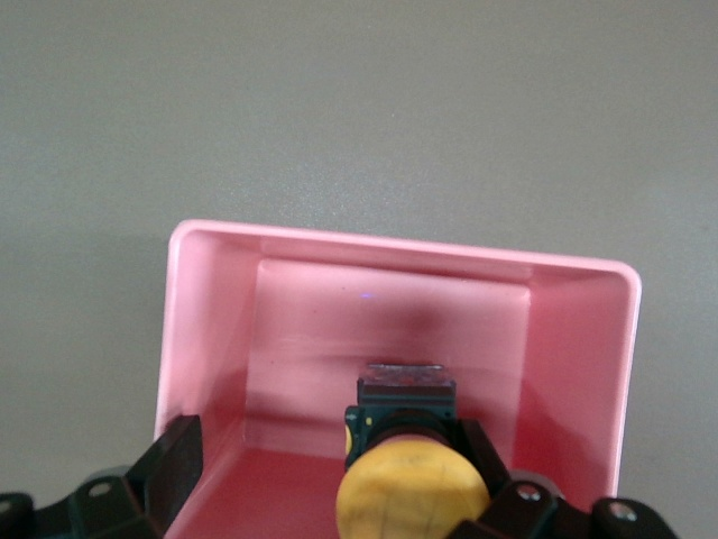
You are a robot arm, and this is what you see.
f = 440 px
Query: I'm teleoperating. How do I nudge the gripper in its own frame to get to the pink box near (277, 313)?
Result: That's 2.8 cm to the left, 3.5 cm up and 4.3 cm forward.
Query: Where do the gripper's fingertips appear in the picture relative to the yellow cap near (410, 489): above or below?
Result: In the picture, the gripper's fingertips are above the yellow cap near (410, 489).
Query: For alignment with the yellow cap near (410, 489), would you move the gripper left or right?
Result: That's right.
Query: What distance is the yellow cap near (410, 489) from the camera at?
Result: 11.1 cm from the camera.
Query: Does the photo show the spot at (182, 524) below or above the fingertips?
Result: The spot at (182, 524) appears below the fingertips in the photo.
